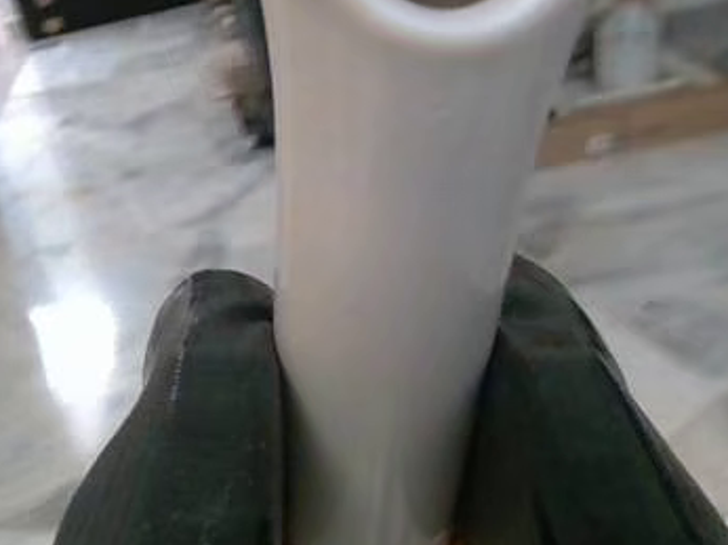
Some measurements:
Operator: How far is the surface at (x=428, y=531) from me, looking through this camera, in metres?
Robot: 0.09 metres
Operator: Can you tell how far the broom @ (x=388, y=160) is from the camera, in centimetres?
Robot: 6 centimetres
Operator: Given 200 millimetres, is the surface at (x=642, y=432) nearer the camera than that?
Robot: Yes
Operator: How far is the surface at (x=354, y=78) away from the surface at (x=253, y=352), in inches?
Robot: 1 inch
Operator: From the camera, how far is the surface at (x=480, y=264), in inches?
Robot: 3 inches
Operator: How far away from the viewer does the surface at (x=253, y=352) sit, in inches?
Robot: 3 inches
